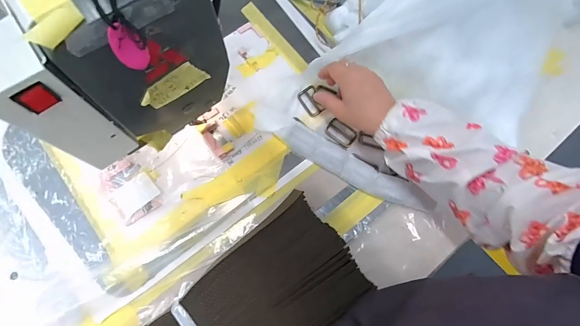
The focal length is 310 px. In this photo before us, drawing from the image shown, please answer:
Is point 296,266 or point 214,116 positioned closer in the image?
point 296,266

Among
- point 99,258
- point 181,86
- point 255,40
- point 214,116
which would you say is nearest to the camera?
point 181,86

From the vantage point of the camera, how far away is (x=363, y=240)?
0.394 meters

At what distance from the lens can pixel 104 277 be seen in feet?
1.195

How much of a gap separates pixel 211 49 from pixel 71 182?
296mm

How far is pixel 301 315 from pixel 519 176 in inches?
10.38

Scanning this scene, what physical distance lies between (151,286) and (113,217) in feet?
0.325

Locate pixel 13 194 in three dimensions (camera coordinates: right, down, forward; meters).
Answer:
(-0.360, 0.041, 0.401)

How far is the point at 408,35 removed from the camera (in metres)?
0.416

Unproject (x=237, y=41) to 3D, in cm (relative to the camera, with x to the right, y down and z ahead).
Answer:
(-8.2, -19.1, 48.3)

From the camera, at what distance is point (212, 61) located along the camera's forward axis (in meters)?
0.257

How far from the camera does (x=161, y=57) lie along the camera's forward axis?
0.225 m

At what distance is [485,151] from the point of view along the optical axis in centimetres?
29.9

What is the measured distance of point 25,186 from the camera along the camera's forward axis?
0.404 m

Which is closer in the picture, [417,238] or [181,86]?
[181,86]

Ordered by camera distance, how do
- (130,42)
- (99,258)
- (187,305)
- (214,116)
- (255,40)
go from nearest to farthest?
(130,42), (187,305), (99,258), (214,116), (255,40)

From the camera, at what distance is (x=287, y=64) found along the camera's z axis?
465 millimetres

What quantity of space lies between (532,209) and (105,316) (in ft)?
1.515

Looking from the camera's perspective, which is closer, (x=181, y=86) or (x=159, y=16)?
(x=159, y=16)

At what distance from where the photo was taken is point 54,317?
354 millimetres

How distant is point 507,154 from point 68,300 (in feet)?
1.646

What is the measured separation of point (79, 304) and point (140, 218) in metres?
0.114

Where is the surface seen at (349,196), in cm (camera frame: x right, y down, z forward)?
(8.0, 4.4, 41.1)
